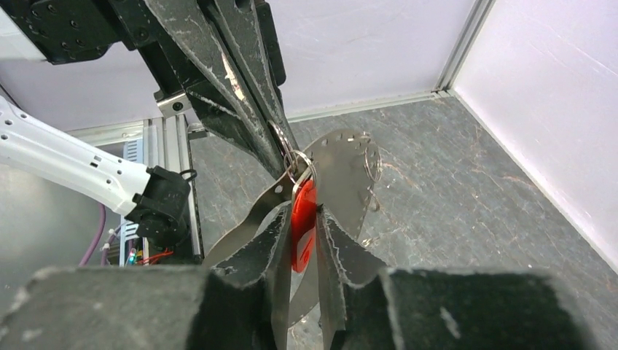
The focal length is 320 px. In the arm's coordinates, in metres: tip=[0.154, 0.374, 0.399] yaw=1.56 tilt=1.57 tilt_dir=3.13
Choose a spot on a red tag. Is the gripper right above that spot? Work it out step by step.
Red tag: pixel (303, 207)
Going straight down, the gripper lands at: (304, 211)
Offset right in the picture: about -0.001 m
Offset up in the picture: about -0.009 m
Picture right, in the arm's axes = (cos(yaw), sin(yaw)) = (cos(1.56), sin(1.56)) = (0.011, 1.000)
Picture up, in the arm's axes = (-sin(yaw), cos(yaw)) = (-1.000, 0.011)
Move = offset right * picture right + offset up * picture up = -0.001 * (0.011, 1.000) + (-0.009) * (-1.000, 0.011) = (0.009, -0.001) m
Goal = tip + move = (0.154, 0.374) + (0.009, -0.001) = (0.163, 0.373) m
Length of the move = sqrt(0.009^2 + (-0.001)^2) = 0.009 m
Lined up (within 0.02 m)? 0.009 < 0.02, so yes
